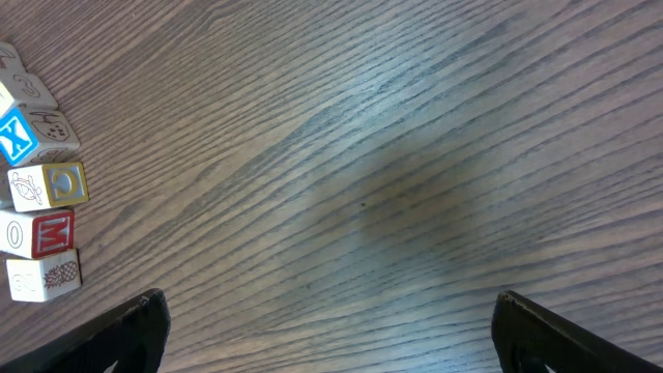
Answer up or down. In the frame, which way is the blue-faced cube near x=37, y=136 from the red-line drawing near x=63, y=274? up
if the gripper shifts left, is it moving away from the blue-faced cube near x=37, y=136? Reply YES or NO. NO
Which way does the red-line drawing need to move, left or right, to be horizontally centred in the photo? right
